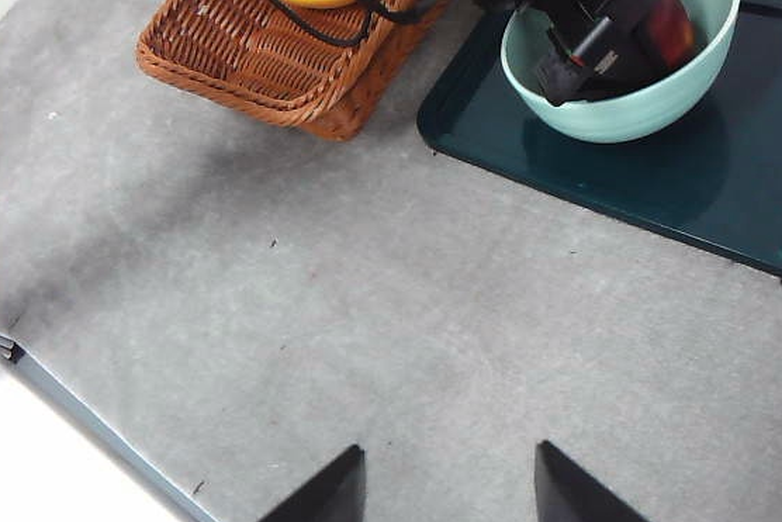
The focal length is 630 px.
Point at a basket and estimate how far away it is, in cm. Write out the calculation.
Position in the image: (218, 42)
Edge pixels: (138, 43), (399, 68)
Size in the image = √((399 − 138)² + (68 − 43)²) = 262 px
Real size ≈ 18.5 cm
Depth = focal length × real size / size in the image = 630 × 18.5 / 262 = 44.5 cm
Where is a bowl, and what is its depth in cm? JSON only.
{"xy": [640, 113], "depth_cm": 30.6}
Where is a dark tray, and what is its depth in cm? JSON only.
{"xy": [765, 179], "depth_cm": 32.7}
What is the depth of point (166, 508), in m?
0.363
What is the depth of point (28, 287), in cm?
47.6
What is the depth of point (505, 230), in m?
0.369
